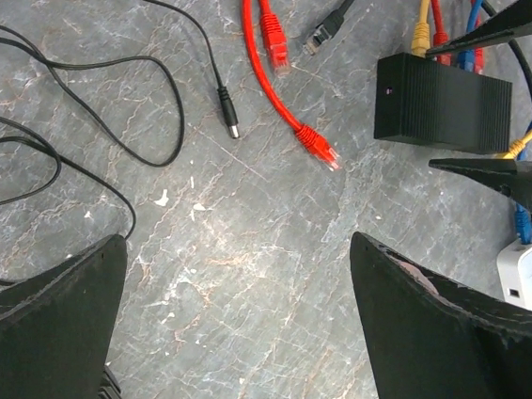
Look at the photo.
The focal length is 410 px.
Moving straight along its axis, the tool tip reaches the level of the red plug @ [274, 39] after 18 cm.
Relative to the gripper, the red plug @ [274, 39] is on the right.
